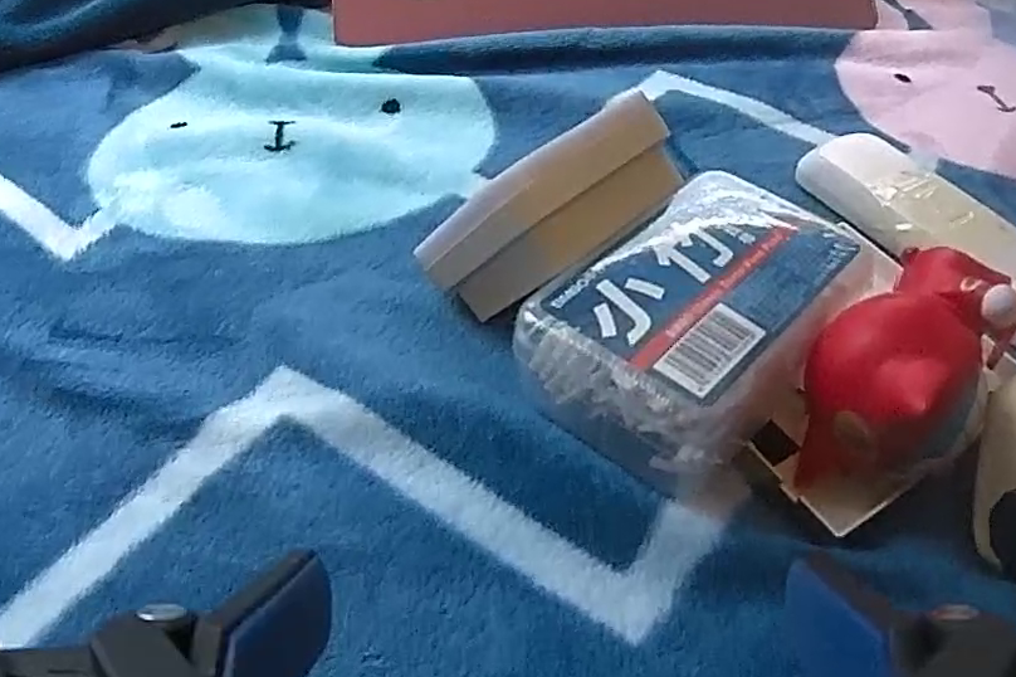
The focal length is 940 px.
The white remote control is the target. Which way does the plastic-wrapped box at (660, 350) have to move in the image to reach it, right or left?
right
How must the red toy at (898, 378) translate in the camera frame (left/right, up/down, forward/back) to arrive where the plastic-wrapped box at (660, 350) is?
5 centimeters left, 1 centimeter up, 1 centimeter forward
Does the plastic-wrapped box at (660, 350) have a width larger than 2 centimeters? (yes/no)
yes
Taking the red toy as the reference, is the white remote control closer or farther from the camera's point of view?
farther
In the image, is the plastic-wrapped box at (660, 350) up or down from the white remote control?
down
